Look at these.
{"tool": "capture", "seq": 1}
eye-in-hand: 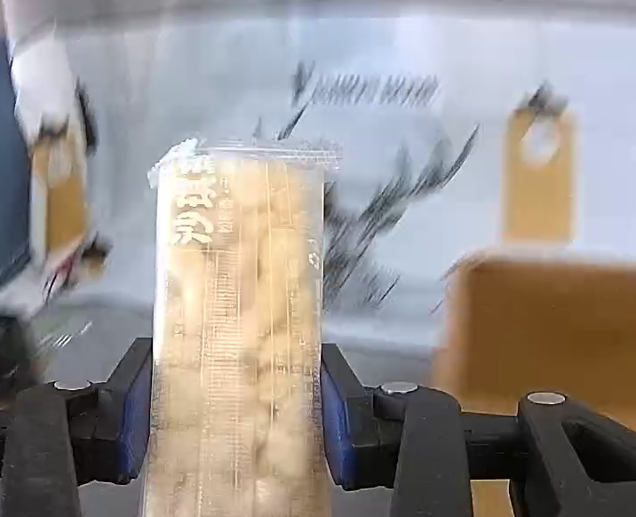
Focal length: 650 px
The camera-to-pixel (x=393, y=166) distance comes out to 0.564 m.
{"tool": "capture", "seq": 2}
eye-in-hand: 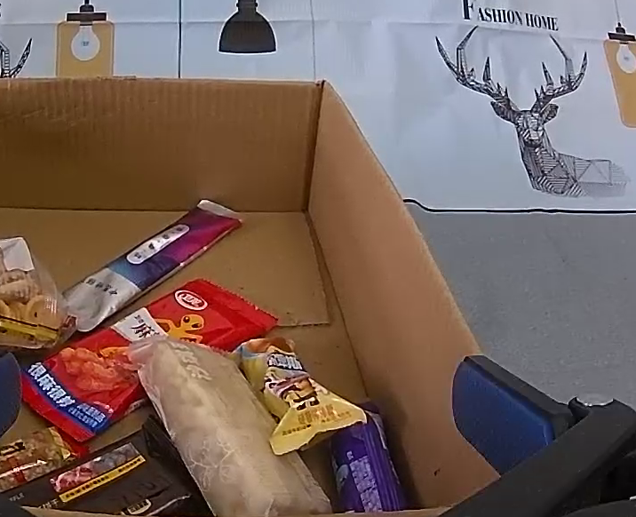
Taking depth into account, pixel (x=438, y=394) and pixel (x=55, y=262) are 0.284 m apart.
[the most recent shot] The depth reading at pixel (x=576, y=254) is 0.537 m.
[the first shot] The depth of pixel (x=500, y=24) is 0.528 m.
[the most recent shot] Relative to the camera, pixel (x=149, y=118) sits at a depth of 0.448 m.
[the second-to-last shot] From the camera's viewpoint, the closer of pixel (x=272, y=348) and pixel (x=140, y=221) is pixel (x=272, y=348).
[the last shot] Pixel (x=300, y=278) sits 0.433 m from the camera.
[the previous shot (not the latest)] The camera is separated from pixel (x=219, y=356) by 0.126 m.
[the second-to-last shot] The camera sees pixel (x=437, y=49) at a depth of 0.543 m.
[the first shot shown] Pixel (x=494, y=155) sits 0.551 m from the camera.
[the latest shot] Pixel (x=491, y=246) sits 0.537 m from the camera.
